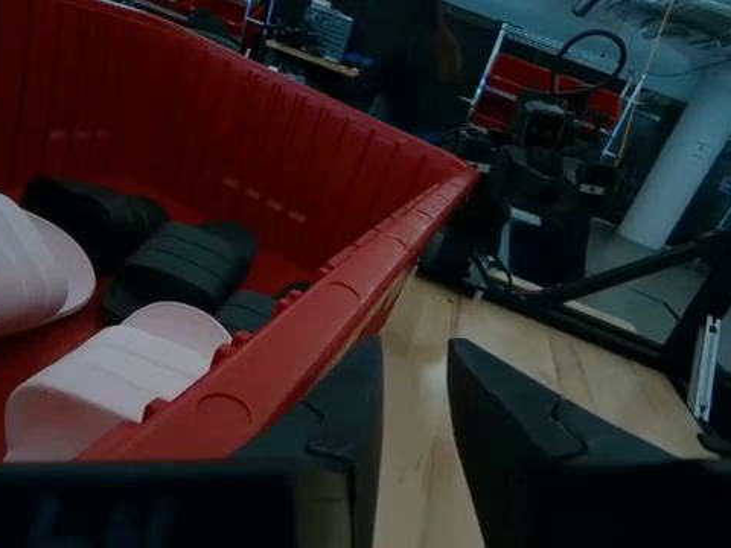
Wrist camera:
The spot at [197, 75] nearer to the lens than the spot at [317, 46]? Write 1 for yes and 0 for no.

1

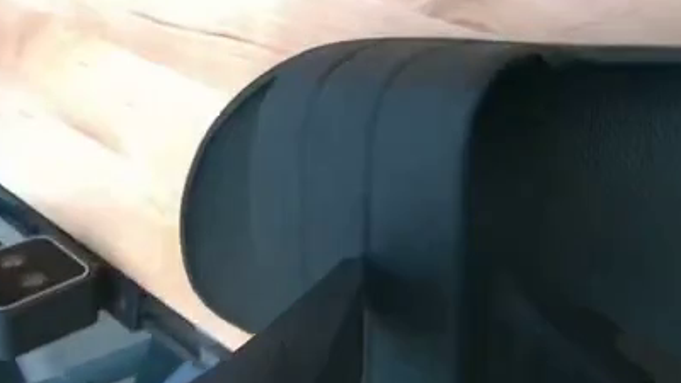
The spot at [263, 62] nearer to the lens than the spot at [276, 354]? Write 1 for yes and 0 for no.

0

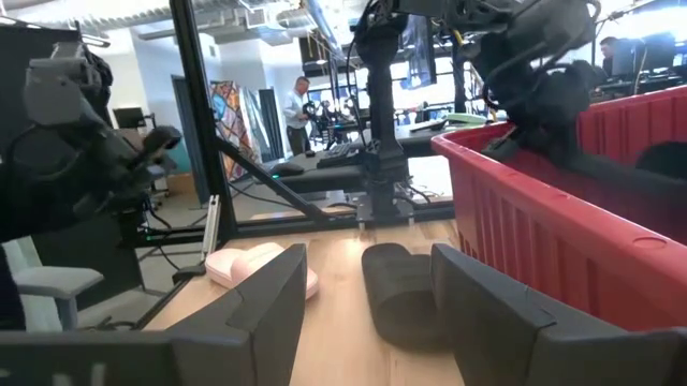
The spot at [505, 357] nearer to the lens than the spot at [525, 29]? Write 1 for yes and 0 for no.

1

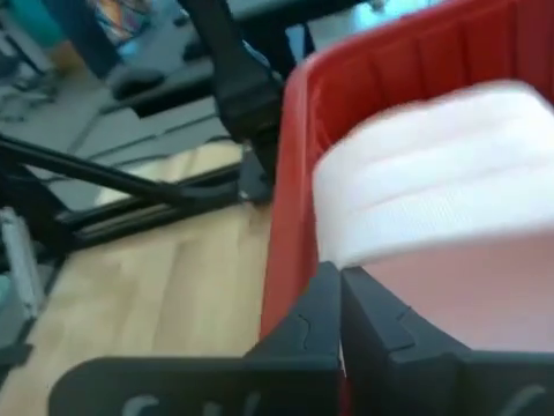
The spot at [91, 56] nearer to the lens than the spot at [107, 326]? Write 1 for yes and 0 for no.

0

